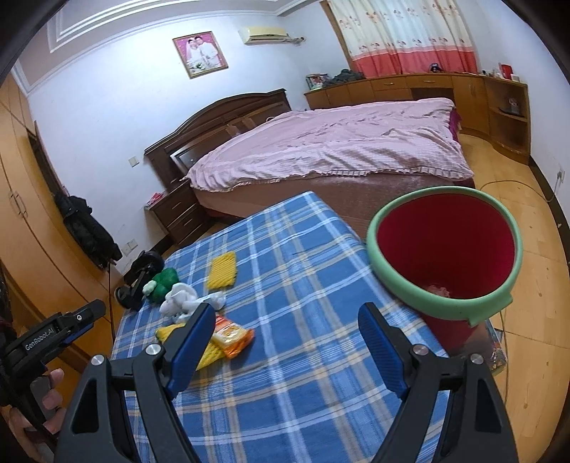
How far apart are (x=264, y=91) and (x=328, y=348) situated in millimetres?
3187

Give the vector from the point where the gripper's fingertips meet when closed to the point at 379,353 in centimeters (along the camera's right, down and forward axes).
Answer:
(4.1, 1.1, -4.5)

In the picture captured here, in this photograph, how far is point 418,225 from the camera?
35.5 cm

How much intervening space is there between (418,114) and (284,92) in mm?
2331

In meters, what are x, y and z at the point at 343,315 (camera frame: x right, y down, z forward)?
(0.070, 0.082, 0.250)

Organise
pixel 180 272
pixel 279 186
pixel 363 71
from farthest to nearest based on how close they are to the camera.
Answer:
pixel 363 71
pixel 279 186
pixel 180 272

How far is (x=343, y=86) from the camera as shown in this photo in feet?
8.066

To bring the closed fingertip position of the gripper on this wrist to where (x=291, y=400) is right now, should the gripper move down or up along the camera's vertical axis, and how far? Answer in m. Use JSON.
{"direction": "down", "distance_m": 0.125}

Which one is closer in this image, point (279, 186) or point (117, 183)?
point (279, 186)

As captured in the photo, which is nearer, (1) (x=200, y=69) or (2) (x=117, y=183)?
(2) (x=117, y=183)

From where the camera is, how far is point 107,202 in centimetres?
150.9

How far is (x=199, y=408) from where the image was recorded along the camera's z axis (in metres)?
0.206

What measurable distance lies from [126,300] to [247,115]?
2.573m

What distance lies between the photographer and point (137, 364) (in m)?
0.060

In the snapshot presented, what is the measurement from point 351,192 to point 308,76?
3356 mm

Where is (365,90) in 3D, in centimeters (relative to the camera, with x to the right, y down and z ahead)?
(110.0, -218.2, 230.9)

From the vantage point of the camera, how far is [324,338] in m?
0.235

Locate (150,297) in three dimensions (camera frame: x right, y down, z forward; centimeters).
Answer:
(-29.9, 11.1, 40.7)

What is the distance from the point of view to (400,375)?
0.204 feet

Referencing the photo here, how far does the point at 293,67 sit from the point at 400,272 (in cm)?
372.6

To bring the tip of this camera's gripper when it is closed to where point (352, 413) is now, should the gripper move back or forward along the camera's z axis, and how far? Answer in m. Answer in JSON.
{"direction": "forward", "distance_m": 0.028}

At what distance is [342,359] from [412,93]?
10.297ft

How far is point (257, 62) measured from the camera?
2.217 meters

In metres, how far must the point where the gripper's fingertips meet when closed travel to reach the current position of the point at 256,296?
0.210

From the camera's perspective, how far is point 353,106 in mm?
1878

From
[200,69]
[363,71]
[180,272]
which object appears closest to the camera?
[180,272]

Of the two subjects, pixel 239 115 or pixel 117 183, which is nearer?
pixel 117 183
